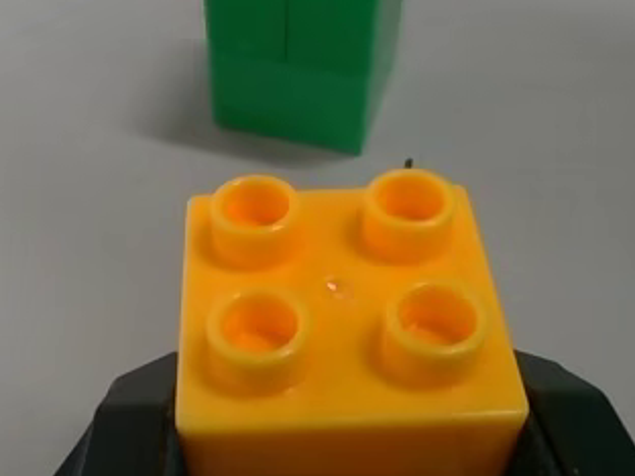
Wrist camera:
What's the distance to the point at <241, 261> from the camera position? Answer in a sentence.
Relative to the camera, the point at <241, 261> sits at a depth of 0.085 m.

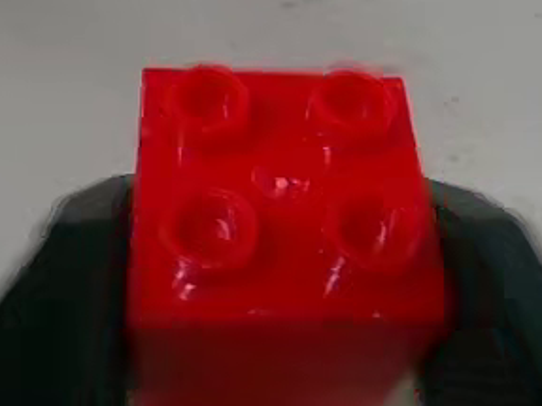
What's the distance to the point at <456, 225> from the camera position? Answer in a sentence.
Relative to the camera, the point at <456, 225> sits at a depth of 0.080 m.

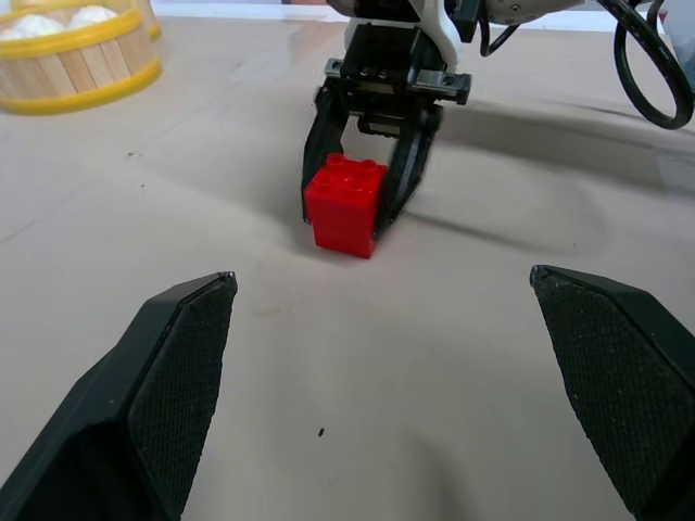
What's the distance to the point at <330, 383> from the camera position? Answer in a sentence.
Relative to the camera, the point at <330, 383> sits at a depth of 0.168 m.

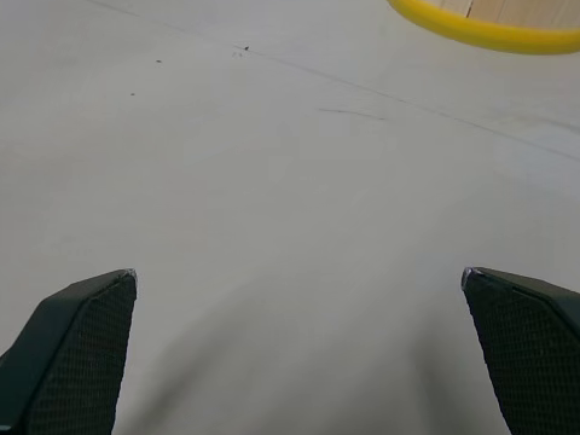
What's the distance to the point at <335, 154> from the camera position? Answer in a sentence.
Relative to the camera, the point at <335, 154> sits at a depth of 0.205 m.

